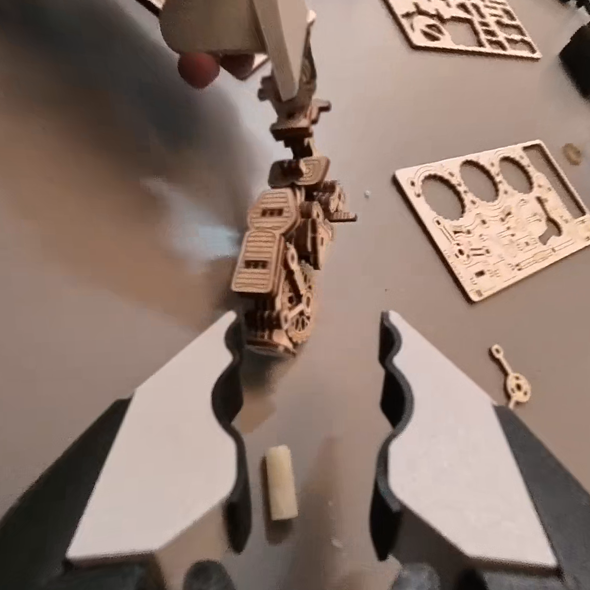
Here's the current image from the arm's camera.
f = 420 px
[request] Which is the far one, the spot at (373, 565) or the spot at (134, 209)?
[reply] the spot at (134, 209)
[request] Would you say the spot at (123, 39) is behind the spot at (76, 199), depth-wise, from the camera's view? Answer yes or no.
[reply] yes
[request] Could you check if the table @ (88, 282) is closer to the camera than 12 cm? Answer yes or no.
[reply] no
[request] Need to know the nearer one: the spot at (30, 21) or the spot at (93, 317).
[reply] the spot at (93, 317)
